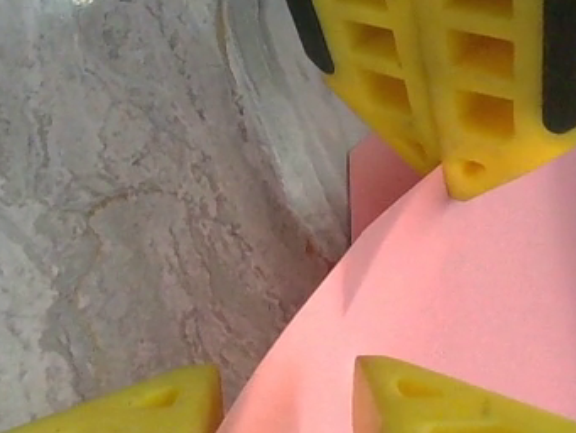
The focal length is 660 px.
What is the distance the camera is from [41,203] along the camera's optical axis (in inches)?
5.02

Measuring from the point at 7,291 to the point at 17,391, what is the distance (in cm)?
1.7

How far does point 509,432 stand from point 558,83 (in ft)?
0.151

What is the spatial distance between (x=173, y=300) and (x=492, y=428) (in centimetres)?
7.8

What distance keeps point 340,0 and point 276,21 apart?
0.072 m

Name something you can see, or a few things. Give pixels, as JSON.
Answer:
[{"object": "paper", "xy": [500, 278]}]

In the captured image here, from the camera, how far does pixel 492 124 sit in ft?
0.351

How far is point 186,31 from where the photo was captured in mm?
156

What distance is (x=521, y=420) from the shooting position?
0.245ft

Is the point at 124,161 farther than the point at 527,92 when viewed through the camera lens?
Yes

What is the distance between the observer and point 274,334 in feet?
0.481

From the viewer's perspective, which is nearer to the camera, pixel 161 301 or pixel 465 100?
pixel 465 100

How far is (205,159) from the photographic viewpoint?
5.88 inches

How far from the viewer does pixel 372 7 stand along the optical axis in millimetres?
101

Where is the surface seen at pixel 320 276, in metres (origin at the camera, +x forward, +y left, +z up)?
(0.157, -0.007, -0.014)

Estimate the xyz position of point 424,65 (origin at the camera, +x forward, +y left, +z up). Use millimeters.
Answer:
(103, -22, 24)

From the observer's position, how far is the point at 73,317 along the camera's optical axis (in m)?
0.125

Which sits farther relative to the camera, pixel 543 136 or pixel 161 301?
pixel 161 301
